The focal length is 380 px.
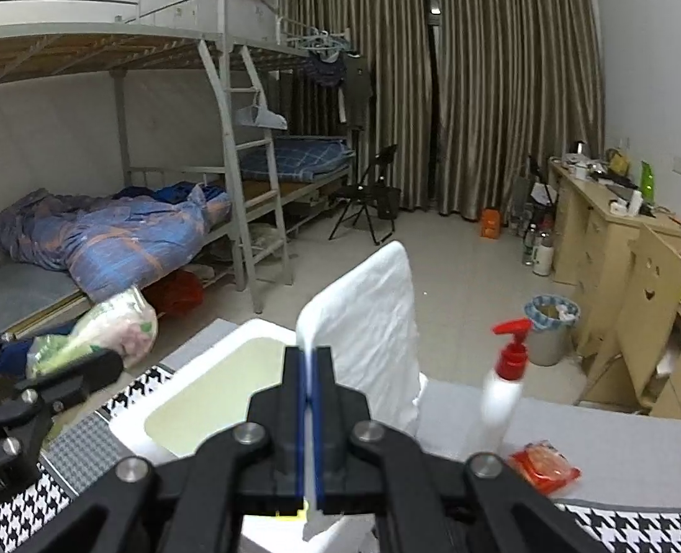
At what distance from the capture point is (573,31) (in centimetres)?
246.6

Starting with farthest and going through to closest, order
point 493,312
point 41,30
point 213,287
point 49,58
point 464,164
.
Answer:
point 464,164
point 213,287
point 493,312
point 49,58
point 41,30

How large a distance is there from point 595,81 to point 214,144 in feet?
11.765

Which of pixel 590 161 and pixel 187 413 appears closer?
pixel 187 413

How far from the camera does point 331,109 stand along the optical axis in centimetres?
367.1

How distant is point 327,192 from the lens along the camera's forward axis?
3.452 m

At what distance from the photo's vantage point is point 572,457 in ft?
1.189

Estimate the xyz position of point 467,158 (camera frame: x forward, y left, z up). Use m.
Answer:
(3.366, -1.228, 1.102)

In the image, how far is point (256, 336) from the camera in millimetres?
331

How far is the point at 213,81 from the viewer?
1.583 m

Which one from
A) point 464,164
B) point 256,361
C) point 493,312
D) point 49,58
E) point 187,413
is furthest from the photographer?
point 464,164

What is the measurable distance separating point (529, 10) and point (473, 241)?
226.6cm

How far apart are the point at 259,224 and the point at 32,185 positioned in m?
1.528

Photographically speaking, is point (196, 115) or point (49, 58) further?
point (196, 115)

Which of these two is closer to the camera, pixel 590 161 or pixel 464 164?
pixel 590 161

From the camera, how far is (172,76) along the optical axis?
2475 mm

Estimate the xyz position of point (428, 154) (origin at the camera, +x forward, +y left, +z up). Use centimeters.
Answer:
(357.9, -89.1, 119.8)

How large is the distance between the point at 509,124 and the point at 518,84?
399 mm

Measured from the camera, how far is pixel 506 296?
2.226 metres

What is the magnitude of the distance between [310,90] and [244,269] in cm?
237.2

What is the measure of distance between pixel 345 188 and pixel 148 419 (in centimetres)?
315.8

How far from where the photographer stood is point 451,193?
11.831ft

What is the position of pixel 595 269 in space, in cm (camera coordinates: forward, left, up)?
(153.4, -122.8, 2.0)
